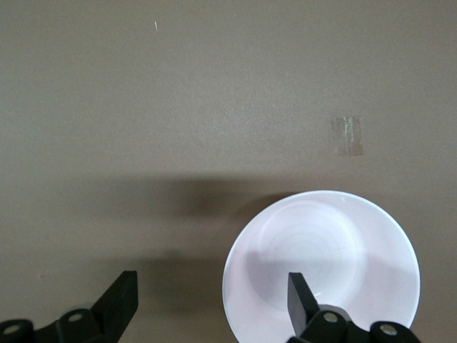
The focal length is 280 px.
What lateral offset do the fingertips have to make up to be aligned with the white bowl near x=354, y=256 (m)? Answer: Looks like 0.103 m to the right.
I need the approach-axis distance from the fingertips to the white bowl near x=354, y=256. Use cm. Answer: About 4.3 cm along the axis.
